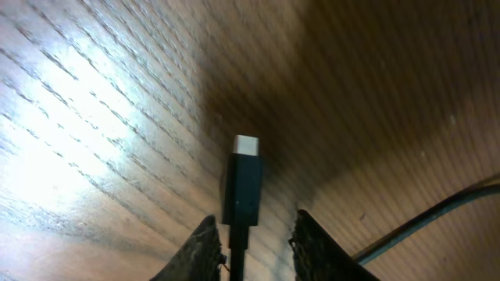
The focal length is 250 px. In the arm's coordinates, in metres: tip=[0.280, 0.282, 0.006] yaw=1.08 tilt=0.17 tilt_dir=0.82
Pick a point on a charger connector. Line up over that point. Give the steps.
Charger connector: pixel (243, 187)
Where the gripper would land: (247, 232)
Gap right in the picture: about -0.001 m
Gap up in the picture: about 0.020 m
Picture right, in the arm's axes = (cos(yaw), sin(yaw)) = (cos(1.08), sin(1.08)) = (0.471, 0.882)
Picture up, in the arm's axes = (-sin(yaw), cos(yaw)) = (-0.882, 0.471)
Move = gap right * picture right + gap up * picture up = -0.001 * (0.471, 0.882) + 0.020 * (-0.882, 0.471) = (-0.018, 0.009) m
Target = tip + move = (0.280, 0.282) + (-0.018, 0.009) = (0.262, 0.291) m
Length of the move = sqrt((-0.018)^2 + 0.009^2) = 0.02012 m
Lined up before the move (within 0.02 m)? 0.02012 >= 0.02, so no
